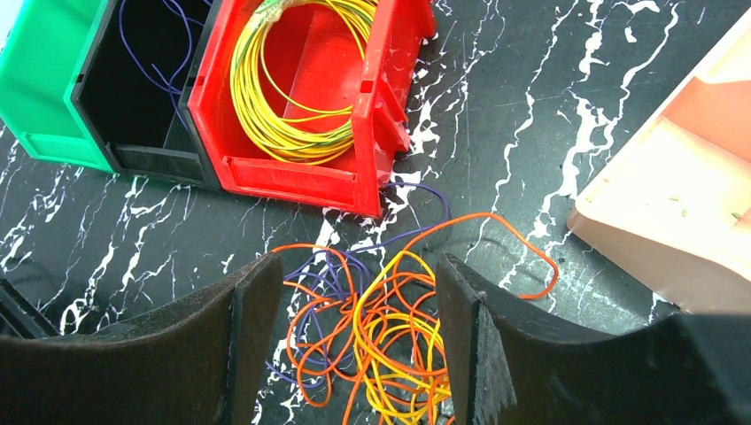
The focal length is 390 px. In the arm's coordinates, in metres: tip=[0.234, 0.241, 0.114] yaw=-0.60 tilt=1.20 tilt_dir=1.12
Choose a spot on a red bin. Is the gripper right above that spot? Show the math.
Red bin: at (319, 70)
Where the gripper would land: (421, 288)
Error right in the picture ≈ -0.071 m
Error up in the picture ≈ 0.172 m
Picture right, in the arm's axes = (cos(yaw), sin(yaw)) = (cos(-0.60), sin(-0.60)) = (0.825, -0.565)
Picture up, in the arm's axes = (-sin(yaw), cos(yaw)) = (0.565, 0.825)
Move = error right · picture right + error up · picture up = -0.071 · (0.825, -0.565) + 0.172 · (0.565, 0.825) = (0.039, 0.182) m
New position = tip + move = (0.234, 0.241) + (0.039, 0.182) = (0.273, 0.423) m
Distance to move = √(0.039² + 0.182²) = 0.186 m
Lined up (within 0.02 m)? 0.186 ≥ 0.02, so no
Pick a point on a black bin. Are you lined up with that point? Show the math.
Black bin: at (126, 108)
Where the gripper would land: (421, 288)
Error right in the picture ≈ -0.225 m
Error up in the picture ≈ 0.149 m
Picture right, in the arm's axes = (cos(yaw), sin(yaw)) = (cos(-0.60), sin(-0.60)) = (0.825, -0.565)
Picture up, in the arm's axes = (-sin(yaw), cos(yaw)) = (0.565, 0.825)
Move = error right · picture right + error up · picture up = -0.225 · (0.825, -0.565) + 0.149 · (0.565, 0.825) = (-0.101, 0.250) m
New position = tip + move = (0.234, 0.241) + (-0.101, 0.250) = (0.133, 0.491) m
Distance to move = √((-0.101)² + 0.250²) = 0.270 m
Lined up (within 0.02 m)? 0.270 ≥ 0.02, so no
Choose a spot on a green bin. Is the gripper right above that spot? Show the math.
Green bin: at (53, 33)
Where the gripper would land: (421, 288)
Error right in the picture ≈ -0.321 m
Error up in the picture ≈ 0.243 m
Picture right, in the arm's axes = (cos(yaw), sin(yaw)) = (cos(-0.60), sin(-0.60)) = (0.825, -0.565)
Picture up, in the arm's axes = (-sin(yaw), cos(yaw)) = (0.565, 0.825)
Move = error right · picture right + error up · picture up = -0.321 · (0.825, -0.565) + 0.243 · (0.565, 0.825) = (-0.128, 0.382) m
New position = tip + move = (0.234, 0.241) + (-0.128, 0.382) = (0.106, 0.623) m
Distance to move = √((-0.128)² + 0.382²) = 0.403 m
Lined up (within 0.02 m)? 0.403 ≥ 0.02, so no
